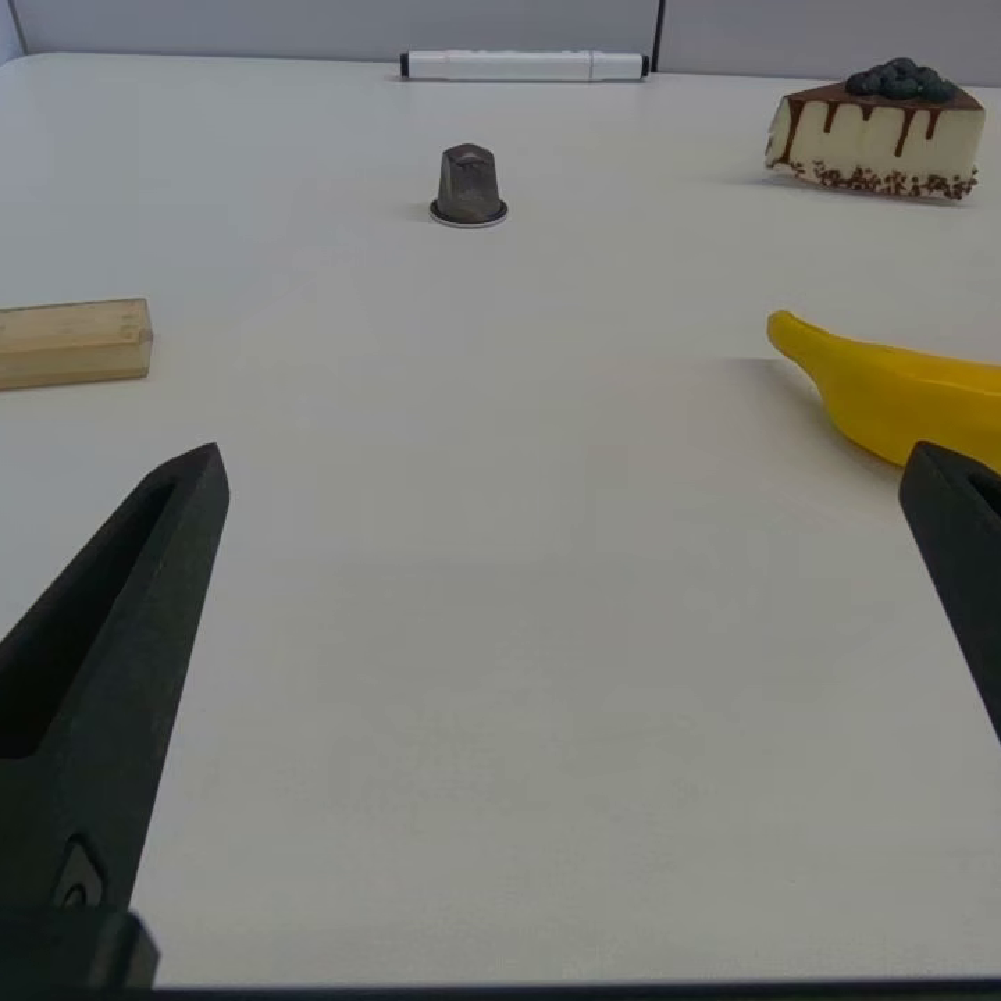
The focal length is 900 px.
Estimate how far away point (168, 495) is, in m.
0.11
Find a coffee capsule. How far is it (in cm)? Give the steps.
Location: (467, 185)
Endpoints: (464, 226), (482, 148)
Size in the image = sqrt((482 - 464)**2 + (226 - 148)**2) = 80 px
Physical size ~ 3.4 cm
Distance = focal length * physical size / size in the image = 900 * 3.4 / 80 = 38.2 cm
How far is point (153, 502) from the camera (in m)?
0.10
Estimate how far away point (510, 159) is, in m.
0.46
